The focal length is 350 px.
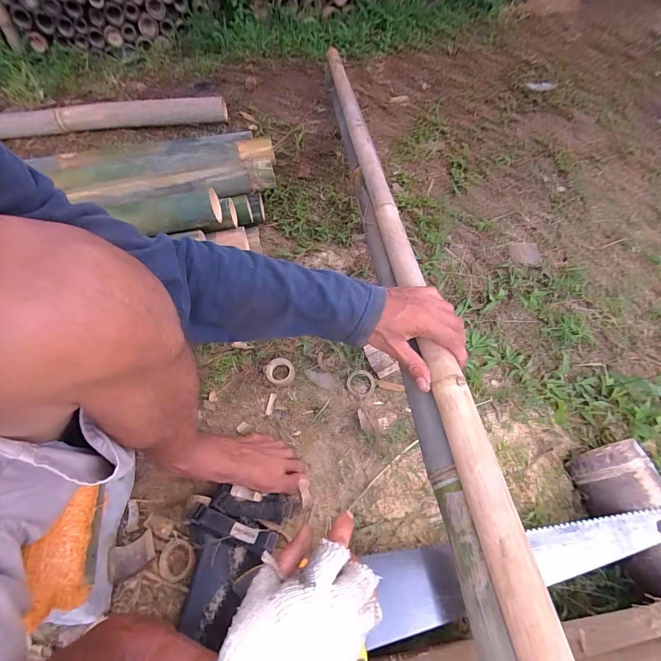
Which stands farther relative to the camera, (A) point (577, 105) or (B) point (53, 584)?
(A) point (577, 105)

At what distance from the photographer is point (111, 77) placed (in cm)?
131.9

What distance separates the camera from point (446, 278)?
786 mm

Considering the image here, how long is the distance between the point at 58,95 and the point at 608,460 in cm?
192.1

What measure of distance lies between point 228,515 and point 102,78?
5.374 feet

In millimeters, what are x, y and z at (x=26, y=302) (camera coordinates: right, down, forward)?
(-145, -13, 166)

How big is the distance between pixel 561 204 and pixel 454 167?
286 millimetres

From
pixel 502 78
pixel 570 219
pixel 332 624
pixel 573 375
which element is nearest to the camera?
pixel 332 624

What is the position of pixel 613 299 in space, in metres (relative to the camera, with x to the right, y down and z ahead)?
(0.592, -0.066, 0.730)

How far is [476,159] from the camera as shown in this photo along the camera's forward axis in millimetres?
994

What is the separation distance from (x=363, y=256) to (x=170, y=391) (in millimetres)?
630

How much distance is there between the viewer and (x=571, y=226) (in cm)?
84.5

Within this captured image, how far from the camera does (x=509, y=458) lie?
569mm

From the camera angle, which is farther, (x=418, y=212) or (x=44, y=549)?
(x=418, y=212)

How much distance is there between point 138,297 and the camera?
0.21 metres

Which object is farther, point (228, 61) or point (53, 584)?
point (228, 61)

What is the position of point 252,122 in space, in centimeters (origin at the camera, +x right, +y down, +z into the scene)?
(-25.0, -66.7, 112.0)

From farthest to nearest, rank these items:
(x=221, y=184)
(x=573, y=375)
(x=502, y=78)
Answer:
(x=502, y=78) > (x=221, y=184) > (x=573, y=375)

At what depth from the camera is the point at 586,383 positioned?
640 mm

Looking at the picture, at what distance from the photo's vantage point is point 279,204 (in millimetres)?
935

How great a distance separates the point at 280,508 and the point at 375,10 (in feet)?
5.84

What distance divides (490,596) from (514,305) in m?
0.58

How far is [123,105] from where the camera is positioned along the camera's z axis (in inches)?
41.71
